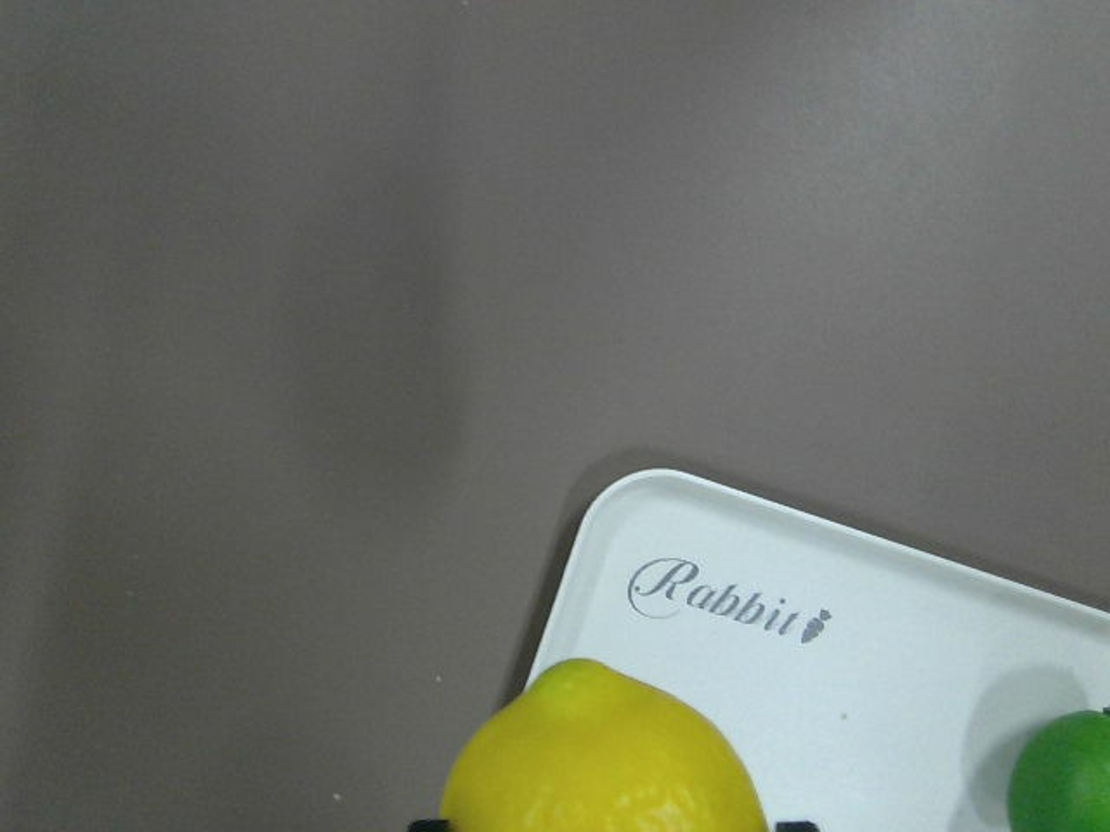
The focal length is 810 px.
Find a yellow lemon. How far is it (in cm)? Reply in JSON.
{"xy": [592, 753], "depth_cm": 14.6}
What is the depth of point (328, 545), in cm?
33.2
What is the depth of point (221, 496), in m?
0.329
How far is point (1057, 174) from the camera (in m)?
0.357
